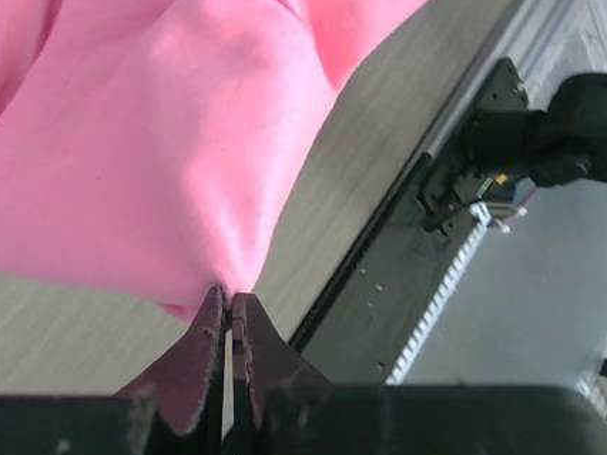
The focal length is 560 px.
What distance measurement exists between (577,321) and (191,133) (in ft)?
2.506

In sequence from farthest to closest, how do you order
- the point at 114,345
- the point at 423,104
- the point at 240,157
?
the point at 423,104 > the point at 114,345 > the point at 240,157

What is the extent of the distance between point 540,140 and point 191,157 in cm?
41.6

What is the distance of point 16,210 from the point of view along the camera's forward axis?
0.193m

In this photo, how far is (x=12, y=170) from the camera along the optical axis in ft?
0.652

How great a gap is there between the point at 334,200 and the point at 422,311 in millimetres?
165

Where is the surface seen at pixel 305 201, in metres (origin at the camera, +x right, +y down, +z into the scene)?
(0.001, -0.020, 0.448)

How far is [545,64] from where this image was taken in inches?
26.50

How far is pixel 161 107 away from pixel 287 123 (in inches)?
1.58

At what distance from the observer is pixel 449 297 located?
1.929 feet

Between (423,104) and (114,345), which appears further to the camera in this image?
(423,104)

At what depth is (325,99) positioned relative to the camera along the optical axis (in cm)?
18.9

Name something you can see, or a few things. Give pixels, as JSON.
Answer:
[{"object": "pink cloth", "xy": [146, 83]}]

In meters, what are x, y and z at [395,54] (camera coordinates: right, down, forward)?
(0.080, -0.153, 0.505)

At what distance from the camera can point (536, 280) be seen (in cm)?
70.6

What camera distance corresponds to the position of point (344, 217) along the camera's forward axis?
1.569 ft

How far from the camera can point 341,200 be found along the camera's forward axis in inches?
18.71

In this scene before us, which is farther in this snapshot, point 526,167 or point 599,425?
point 526,167
